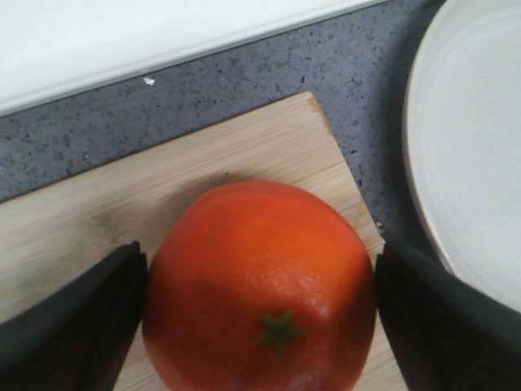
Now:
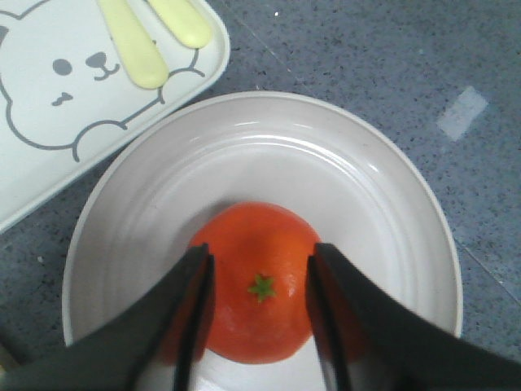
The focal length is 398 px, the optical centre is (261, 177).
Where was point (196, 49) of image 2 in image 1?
out of view
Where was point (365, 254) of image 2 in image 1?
out of view
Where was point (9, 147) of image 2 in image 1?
out of view
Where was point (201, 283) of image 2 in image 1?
on the gripper
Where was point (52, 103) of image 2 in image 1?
out of view
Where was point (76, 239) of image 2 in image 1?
[431, 34]
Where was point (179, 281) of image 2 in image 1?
on the gripper
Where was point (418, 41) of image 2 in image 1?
out of view
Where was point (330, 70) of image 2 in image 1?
out of view
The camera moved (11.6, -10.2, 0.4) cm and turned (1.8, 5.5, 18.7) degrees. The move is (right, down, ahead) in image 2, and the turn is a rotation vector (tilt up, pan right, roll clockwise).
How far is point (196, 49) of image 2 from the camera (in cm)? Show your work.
In image 1: out of view, so can't triangulate
Estimated depth ≈ 24.2 cm
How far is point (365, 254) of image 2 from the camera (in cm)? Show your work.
In image 1: out of view, so can't triangulate
Estimated depth ≈ 23.4 cm
